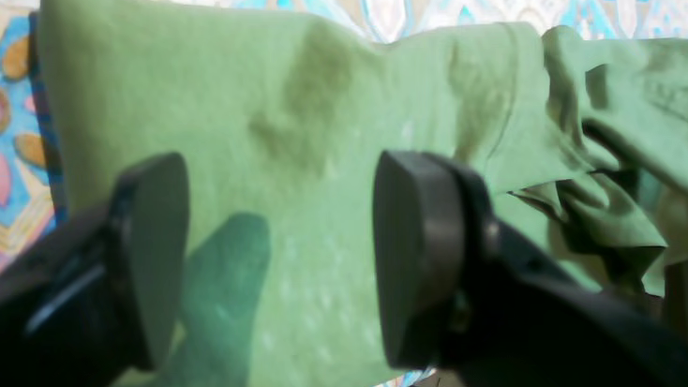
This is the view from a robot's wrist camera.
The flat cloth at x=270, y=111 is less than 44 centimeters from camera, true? yep
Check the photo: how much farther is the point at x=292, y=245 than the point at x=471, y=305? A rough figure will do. The point at x=292, y=245 sits 10 centimeters further back.
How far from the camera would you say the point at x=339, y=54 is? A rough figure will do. Depth: 20 centimeters.
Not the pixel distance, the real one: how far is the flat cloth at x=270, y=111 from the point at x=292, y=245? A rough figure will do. Looks like 5 centimeters.
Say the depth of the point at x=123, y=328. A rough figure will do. 9 centimeters, roughly.
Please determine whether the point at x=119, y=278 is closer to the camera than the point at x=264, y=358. yep
